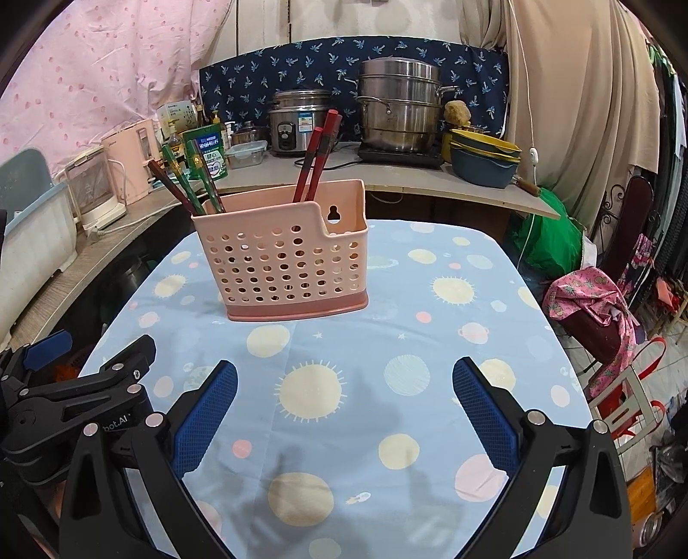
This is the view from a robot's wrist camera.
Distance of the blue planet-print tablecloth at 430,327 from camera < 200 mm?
No.
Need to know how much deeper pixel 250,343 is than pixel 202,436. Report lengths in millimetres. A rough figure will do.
221
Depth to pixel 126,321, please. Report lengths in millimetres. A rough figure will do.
317
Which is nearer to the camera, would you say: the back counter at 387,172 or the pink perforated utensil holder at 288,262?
pink perforated utensil holder
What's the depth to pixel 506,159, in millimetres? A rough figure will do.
592
